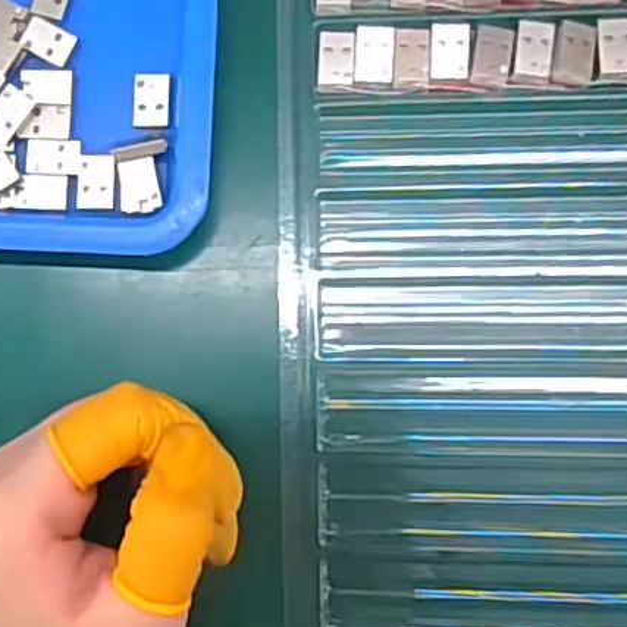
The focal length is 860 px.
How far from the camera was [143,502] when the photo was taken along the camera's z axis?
20.8 centimetres

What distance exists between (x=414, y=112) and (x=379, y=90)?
0.045 ft

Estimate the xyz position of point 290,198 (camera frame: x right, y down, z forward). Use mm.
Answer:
(-8, -38, 286)

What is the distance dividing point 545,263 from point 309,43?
0.348 feet

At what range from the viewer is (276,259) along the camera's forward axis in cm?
28.5

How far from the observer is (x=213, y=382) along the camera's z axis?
0.287m

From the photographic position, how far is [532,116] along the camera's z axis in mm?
290

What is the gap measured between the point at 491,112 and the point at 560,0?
0.138ft

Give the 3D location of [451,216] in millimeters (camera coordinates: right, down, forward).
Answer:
(45, -33, 294)

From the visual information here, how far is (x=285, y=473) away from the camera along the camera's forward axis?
0.283 metres

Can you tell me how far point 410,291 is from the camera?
0.959 ft

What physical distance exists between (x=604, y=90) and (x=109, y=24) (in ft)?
0.535

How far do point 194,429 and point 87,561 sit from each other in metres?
0.042

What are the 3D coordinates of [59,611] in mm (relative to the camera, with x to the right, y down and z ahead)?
(-62, 73, 211)

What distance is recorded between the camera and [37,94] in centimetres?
27.8

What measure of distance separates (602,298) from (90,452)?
17.2 cm

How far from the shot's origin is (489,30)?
0.285m

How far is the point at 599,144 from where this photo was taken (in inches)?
11.42
